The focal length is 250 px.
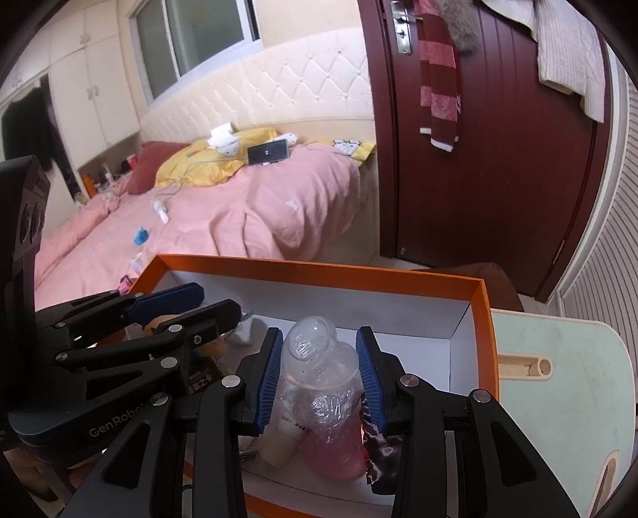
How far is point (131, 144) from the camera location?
1.40 metres

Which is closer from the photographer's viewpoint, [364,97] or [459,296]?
[459,296]

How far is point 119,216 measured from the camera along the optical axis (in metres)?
0.85

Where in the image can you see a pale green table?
(566, 358)

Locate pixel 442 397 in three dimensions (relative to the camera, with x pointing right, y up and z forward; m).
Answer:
(0.041, -0.043, 0.068)

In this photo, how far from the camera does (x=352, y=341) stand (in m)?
0.17

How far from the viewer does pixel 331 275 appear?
141 millimetres

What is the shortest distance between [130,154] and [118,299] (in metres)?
2.21

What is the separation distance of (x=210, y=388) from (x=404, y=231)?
949mm

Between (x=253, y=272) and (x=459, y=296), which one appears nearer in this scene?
(x=459, y=296)

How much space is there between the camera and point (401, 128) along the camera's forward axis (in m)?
0.65

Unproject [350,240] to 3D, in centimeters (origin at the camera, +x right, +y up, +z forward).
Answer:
(10.9, 10.7, 85.3)

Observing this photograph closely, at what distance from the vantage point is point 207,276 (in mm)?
178

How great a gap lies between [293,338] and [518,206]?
840 millimetres

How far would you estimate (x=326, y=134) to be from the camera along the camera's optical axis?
31.41 inches

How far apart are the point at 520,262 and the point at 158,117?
7.133 feet

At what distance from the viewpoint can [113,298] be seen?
0.12m

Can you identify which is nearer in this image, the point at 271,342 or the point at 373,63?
the point at 271,342
